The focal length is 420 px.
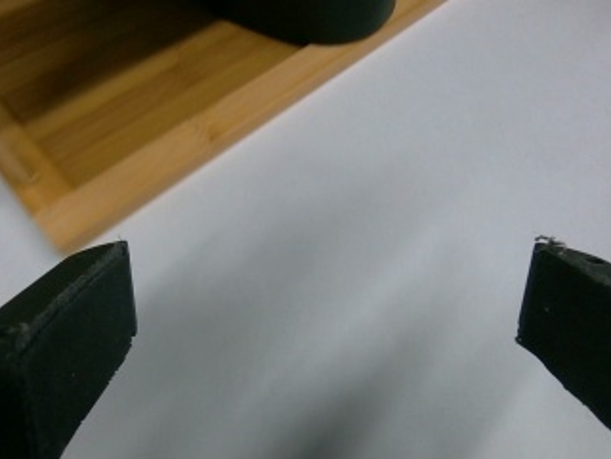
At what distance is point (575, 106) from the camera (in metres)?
0.220

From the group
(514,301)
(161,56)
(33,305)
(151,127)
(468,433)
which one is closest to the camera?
(33,305)

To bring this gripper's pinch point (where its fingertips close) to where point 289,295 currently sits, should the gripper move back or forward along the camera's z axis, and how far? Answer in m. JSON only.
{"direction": "forward", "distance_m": 0.049}

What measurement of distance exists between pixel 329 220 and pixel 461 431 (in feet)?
0.301

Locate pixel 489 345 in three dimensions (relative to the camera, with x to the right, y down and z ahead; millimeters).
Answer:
(68, 43, 156)

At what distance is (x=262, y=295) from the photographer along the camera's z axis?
16.2cm

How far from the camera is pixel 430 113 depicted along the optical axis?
8.41 inches

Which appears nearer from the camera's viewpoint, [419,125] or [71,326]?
[71,326]

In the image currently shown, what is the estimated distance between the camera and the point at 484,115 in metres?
0.214

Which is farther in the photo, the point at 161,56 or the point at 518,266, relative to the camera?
the point at 161,56

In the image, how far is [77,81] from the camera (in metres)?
0.210

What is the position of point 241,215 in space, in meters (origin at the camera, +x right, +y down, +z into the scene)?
(-0.028, -0.006, 0.179)

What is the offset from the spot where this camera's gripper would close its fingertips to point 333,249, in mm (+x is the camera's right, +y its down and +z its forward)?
(6, 1, 59)

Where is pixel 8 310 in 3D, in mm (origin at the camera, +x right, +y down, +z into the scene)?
(-45, 12, 61)

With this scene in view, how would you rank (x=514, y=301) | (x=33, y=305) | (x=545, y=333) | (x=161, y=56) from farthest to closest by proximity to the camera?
1. (x=161, y=56)
2. (x=514, y=301)
3. (x=545, y=333)
4. (x=33, y=305)

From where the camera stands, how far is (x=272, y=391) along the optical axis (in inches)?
5.72

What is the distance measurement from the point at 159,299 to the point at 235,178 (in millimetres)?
63

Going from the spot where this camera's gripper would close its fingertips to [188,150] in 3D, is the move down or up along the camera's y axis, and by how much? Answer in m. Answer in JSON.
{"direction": "up", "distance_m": 0.043}

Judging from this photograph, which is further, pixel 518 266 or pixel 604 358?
pixel 518 266

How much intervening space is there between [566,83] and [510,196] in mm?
89

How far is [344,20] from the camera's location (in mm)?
212

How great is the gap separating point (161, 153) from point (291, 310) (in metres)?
0.091

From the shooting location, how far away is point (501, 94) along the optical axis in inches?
8.75

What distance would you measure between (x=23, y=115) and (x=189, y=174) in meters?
0.092

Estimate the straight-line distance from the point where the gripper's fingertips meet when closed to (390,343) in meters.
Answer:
0.060

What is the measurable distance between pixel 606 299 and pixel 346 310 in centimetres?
9.7

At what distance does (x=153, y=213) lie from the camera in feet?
0.581
